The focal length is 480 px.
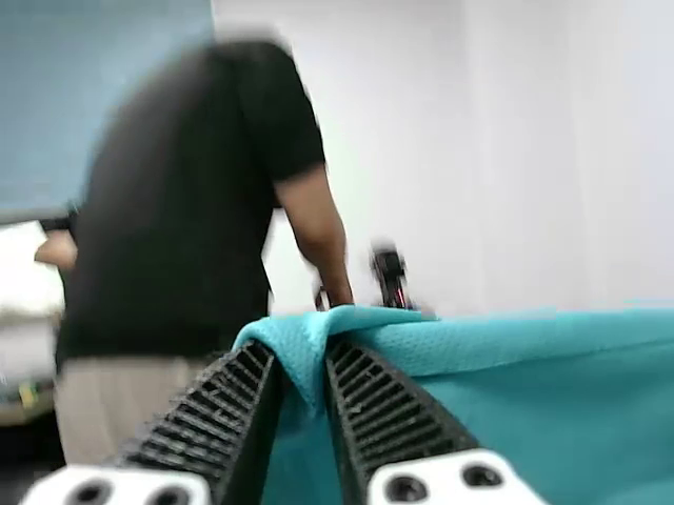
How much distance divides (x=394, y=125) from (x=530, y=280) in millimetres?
603

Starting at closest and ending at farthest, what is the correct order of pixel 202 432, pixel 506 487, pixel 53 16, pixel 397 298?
pixel 506 487
pixel 202 432
pixel 397 298
pixel 53 16

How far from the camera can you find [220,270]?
2.128ft

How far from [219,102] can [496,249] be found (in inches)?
39.36

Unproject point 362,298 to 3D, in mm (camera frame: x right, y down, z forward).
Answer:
(117, 154, 1463)

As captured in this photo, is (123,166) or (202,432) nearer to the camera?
(202,432)

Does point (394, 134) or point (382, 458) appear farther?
point (394, 134)

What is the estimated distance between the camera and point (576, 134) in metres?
1.152

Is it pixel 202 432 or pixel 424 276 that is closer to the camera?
pixel 202 432

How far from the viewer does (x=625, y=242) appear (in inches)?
40.37

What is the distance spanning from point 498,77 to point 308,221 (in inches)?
38.79

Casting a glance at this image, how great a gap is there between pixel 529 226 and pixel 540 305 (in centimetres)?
21.2

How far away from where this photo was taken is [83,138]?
260.1 centimetres

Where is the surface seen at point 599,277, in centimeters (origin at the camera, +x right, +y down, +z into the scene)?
(62.7, 6.7, 109.7)

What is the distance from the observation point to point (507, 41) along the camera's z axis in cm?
133.1

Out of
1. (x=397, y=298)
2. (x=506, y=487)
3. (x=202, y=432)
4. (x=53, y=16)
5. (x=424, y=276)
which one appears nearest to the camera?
(x=506, y=487)

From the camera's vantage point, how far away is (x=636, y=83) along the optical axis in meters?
0.976

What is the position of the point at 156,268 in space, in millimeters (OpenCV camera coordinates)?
(-217, 27, 622)

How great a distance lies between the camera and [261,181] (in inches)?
26.95

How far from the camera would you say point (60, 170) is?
263.4 cm

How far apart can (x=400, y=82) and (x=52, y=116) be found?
2.079 m

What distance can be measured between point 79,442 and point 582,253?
109.2 centimetres

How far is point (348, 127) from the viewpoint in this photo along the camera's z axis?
4.930 feet
